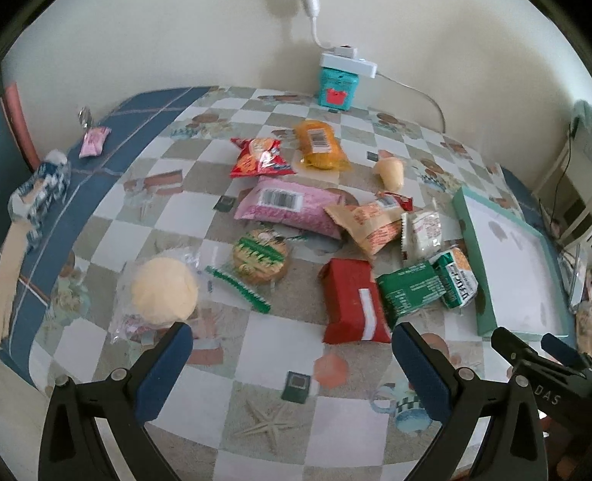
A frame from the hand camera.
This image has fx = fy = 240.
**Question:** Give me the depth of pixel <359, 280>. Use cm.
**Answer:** 19.2 cm

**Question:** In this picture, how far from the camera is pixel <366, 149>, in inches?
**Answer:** 14.2 in

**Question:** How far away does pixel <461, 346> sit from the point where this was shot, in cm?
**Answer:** 18.8 cm

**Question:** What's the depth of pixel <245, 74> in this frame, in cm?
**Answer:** 46.2 cm

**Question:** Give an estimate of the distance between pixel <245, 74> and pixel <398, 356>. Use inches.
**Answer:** 24.2 in

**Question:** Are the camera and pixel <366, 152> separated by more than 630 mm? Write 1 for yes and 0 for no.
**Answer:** 0

